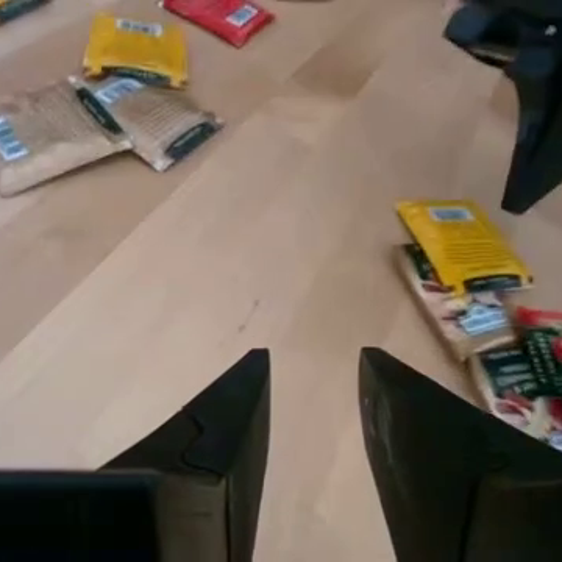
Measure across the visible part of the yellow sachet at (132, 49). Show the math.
Actual size ~ 6.3 cm
Edge pixels: (88, 44), (186, 56)
Size in pixels = sqrt((186 - 88)**2 + (56 - 44)**2) = 99 px
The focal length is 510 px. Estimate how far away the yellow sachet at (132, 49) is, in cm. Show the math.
Distance = focal length * actual size / size in pixels = 510 * 6.3 / 99 = 32.5 cm
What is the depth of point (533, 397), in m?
0.256
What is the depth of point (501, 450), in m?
0.064
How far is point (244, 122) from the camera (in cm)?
33.3
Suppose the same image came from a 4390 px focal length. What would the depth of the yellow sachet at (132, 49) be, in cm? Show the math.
Distance = focal length * actual size / size in pixels = 4390 * 6.3 / 99 = 279.4 cm
